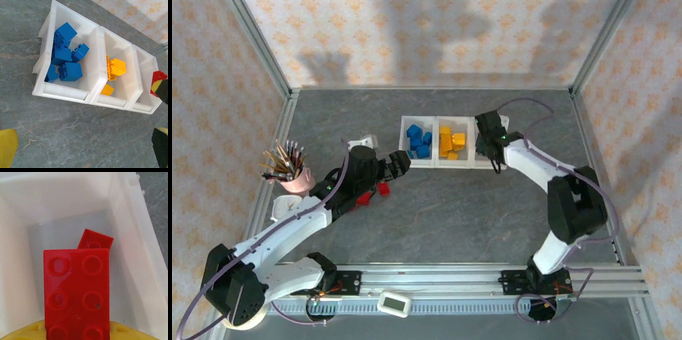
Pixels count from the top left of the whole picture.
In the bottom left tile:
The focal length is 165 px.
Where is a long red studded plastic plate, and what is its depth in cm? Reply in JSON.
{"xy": [77, 295], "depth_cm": 7.5}
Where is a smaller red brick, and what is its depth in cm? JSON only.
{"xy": [95, 239], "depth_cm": 17.1}
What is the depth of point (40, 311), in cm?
18.0
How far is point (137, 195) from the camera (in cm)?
12.0
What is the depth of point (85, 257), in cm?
7.6
